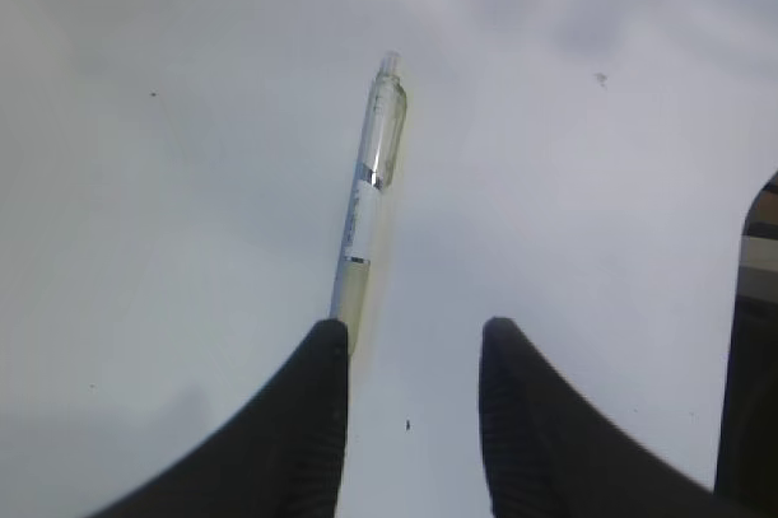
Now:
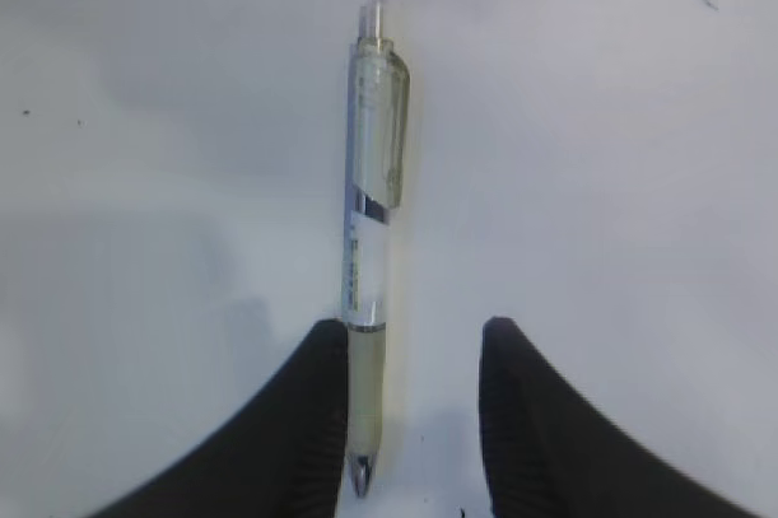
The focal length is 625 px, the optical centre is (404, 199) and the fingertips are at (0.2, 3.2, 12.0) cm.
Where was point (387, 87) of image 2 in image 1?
[393, 105]
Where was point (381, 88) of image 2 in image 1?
[389, 104]
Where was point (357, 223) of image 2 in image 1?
[361, 188]
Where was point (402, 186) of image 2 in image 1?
[393, 173]
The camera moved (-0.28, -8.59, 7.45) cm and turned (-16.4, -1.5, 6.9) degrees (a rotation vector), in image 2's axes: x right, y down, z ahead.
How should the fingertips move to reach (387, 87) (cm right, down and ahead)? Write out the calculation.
In image 1: (393, 105)
Lens distortion: small
Corrected for the turn = (393, 105) rotated by (16.4, 1.5, -6.9) degrees = (385, -90)
Parallax in y = -90 - 87 = -177 px
Pixels from centre = -90 - 199 = -289 px
Depth = (focal length * move down - pixels from centre * move ahead) / parallax = (625 * (-8.59) - (-289) * 7.45) / (-177) = (-5368.75 - (-2153.05)) / (-177) = -3215.7 / (-177) = 18.2 cm
Right of the camera = (x - centre x) * depth / focal length = (387 - 404) * 18.2 / 625 = -0.5 cm
Down from the camera = (y - centre y) * depth / focal length = (87 - 199) * 18.2 / 625 = -3.3 cm
Offset = (right, down, depth) - fingertips = (-0.5, -3.3, 18.2) - (0.2, 3.2, 12.0) = (-0.7, -6.5, 6.2) cm
Between the fingers? no
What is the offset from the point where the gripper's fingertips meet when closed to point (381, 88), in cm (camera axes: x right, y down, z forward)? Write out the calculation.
In image 1: (389, 104)
Lens distortion: small
Corrected for the turn = (389, 104) rotated by (16.4, 1.5, -6.9) degrees = (381, -91)
Parallax in y = -91 - 88 = -179 px
Pixels from centre = -91 - 199 = -290 px
Depth = (focal length * move down - pixels from centre * move ahead) / parallax = (625 * (-8.59) - (-290) * 7.45) / (-179) = (-5368.75 - (-2160.5)) / (-179) = -3208.25 / (-179) = 17.9 cm
Right of the camera = (x - centre x) * depth / focal length = (381 - 404) * 17.9 / 625 = -0.7 cm
Down from the camera = (y - centre y) * depth / focal length = (88 - 199) * 17.9 / 625 = -3.2 cm
Offset = (right, down, depth) - fingertips = (-0.7, -3.2, 17.9) - (0.2, 3.2, 12.0) = (-0.9, -6.4, 5.9) cm
Between the fingers? no
